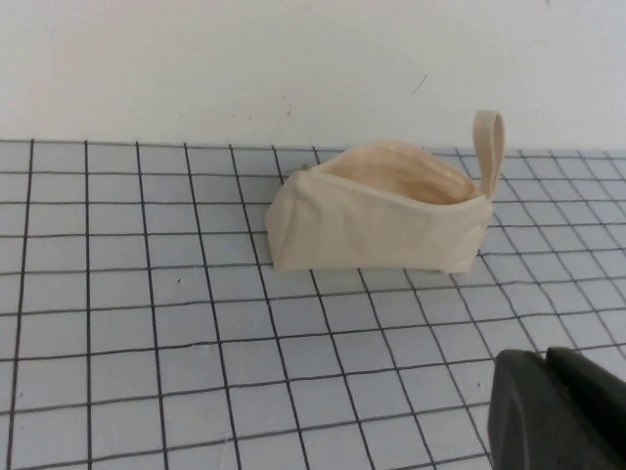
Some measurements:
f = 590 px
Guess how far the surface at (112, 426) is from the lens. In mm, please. 415
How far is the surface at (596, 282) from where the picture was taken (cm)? 64.0
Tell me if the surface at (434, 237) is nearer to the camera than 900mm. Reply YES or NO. YES
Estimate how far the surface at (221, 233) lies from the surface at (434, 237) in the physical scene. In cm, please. 20.0
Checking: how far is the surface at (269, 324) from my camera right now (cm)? 50.3
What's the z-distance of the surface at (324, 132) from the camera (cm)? 68.6
